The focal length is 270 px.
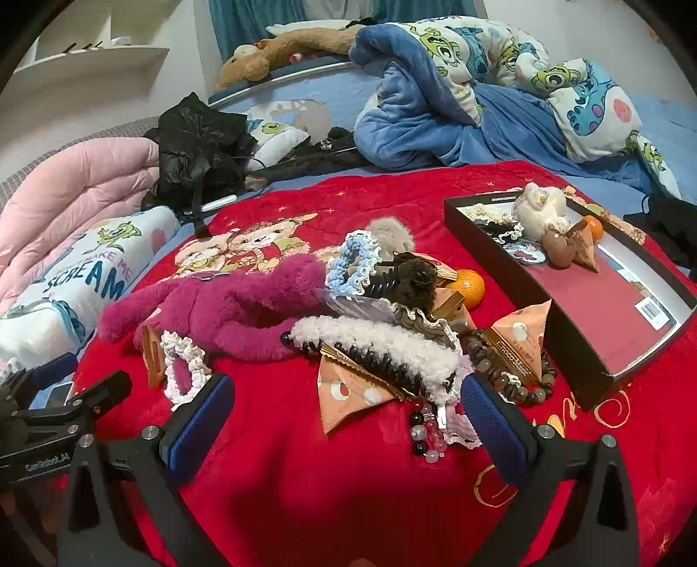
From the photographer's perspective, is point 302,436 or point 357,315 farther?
point 357,315

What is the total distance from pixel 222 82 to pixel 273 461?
1598 millimetres

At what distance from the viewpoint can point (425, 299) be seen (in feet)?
0.52

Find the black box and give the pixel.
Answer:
(579, 349)

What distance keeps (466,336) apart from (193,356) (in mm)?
208

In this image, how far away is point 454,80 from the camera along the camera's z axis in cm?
54.7

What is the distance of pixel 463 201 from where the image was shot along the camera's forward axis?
1.111 feet

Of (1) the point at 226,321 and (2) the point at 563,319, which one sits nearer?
(2) the point at 563,319

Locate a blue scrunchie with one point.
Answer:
(348, 266)

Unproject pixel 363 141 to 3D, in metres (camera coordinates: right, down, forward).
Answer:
(0.048, -0.468, 0.718)

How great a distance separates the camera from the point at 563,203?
0.811 ft

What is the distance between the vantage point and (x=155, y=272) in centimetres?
40.9

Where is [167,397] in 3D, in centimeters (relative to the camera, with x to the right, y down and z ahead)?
(-15.8, 8.9, 18.4)

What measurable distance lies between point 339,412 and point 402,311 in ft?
0.24

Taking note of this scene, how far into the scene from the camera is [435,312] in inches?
6.56

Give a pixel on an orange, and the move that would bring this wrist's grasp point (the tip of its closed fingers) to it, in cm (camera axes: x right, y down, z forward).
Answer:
(471, 286), offset (10.2, -4.4, 7.7)

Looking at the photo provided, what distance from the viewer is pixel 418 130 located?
0.66 metres

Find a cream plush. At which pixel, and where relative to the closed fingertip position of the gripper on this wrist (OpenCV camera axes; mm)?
[540,209], offset (221, -135, 108)

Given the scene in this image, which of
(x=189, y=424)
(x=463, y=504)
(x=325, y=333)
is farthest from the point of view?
(x=325, y=333)

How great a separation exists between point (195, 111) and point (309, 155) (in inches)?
24.02

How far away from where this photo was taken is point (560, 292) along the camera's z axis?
0.20 m
